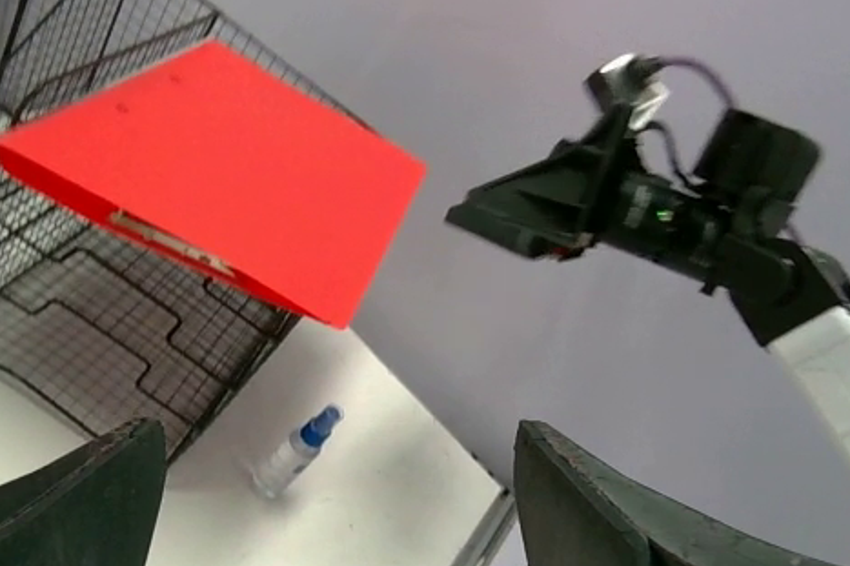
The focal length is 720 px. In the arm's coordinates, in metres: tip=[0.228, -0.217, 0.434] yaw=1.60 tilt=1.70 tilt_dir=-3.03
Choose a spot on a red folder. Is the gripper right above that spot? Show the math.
Red folder: pixel (221, 168)
Where the gripper would land: below the picture
Error right in the picture ≈ -0.010 m
Error up in the picture ≈ 0.377 m
Picture right, in the arm's axes = (cos(yaw), sin(yaw)) = (cos(1.60), sin(1.60)) = (-0.029, 1.000)
Picture up, in the arm's axes = (-sin(yaw), cos(yaw)) = (-1.000, -0.029)
Move = error right * picture right + error up * picture up = -0.010 * (-0.029, 1.000) + 0.377 * (-1.000, -0.029) = (-0.377, -0.021) m
Goal = tip + move = (0.228, -0.217) + (-0.377, -0.021) = (-0.149, -0.238) m
Distance to move = sqrt((-0.377)^2 + (-0.021)^2) = 0.378 m
Lined up (within 0.02 m)? 0.378 >= 0.02, so no
